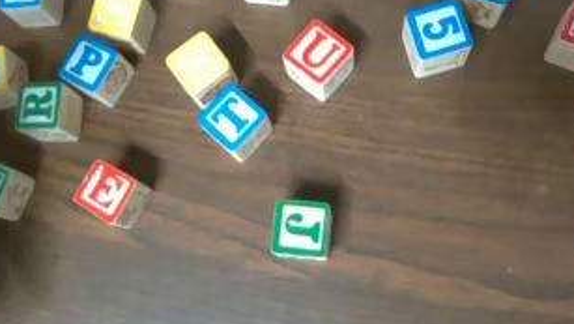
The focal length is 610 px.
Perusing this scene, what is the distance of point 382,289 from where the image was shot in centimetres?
34.8

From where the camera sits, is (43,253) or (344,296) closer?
(344,296)

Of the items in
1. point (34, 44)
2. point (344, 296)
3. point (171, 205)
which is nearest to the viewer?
point (344, 296)

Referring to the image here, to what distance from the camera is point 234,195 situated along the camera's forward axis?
0.369m

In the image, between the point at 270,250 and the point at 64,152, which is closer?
the point at 270,250

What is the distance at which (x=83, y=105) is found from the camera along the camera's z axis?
39.3cm

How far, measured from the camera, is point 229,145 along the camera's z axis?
0.345 metres

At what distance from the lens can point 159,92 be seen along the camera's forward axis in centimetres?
39.0

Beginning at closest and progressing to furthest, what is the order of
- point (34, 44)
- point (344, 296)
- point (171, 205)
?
point (344, 296) → point (171, 205) → point (34, 44)

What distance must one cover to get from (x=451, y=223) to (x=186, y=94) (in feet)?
0.590

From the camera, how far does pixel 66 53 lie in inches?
15.91

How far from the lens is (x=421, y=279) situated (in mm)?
347

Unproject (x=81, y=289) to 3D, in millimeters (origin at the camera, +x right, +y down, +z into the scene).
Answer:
(-129, 79, 367)

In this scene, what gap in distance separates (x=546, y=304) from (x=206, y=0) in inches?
10.78

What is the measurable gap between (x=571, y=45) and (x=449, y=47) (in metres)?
0.063

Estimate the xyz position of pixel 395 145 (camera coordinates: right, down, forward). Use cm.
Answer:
(6.3, -0.9, 36.6)

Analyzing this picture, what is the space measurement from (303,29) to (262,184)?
10.2 cm

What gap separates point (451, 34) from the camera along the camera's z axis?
34.4cm

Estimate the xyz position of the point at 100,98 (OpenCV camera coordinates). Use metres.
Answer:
(-0.118, -0.040, 0.375)

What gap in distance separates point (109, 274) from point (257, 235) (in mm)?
96

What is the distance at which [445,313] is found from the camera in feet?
1.121

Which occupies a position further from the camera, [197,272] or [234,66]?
[234,66]

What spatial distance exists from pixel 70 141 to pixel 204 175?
0.310 feet
